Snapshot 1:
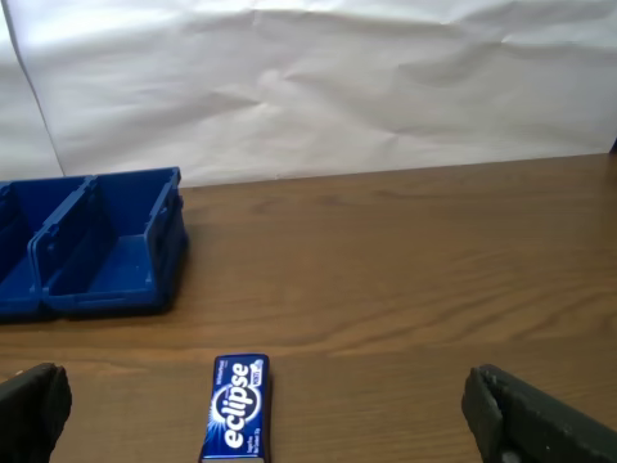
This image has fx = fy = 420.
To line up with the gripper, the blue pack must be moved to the right in this image.
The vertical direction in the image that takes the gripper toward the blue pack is down.
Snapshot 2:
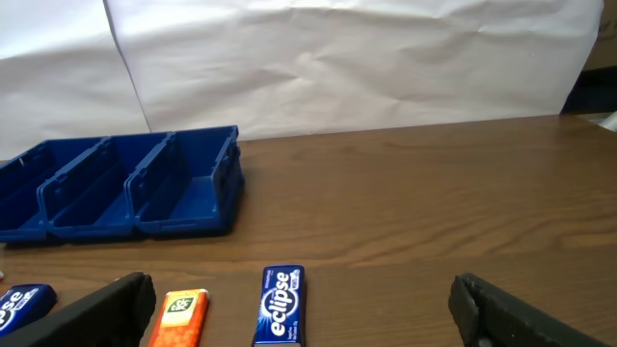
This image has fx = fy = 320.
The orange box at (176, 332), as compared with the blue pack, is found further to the left in the image.
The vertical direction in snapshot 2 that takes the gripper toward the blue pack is down.
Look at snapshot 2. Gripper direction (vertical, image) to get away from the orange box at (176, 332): up.
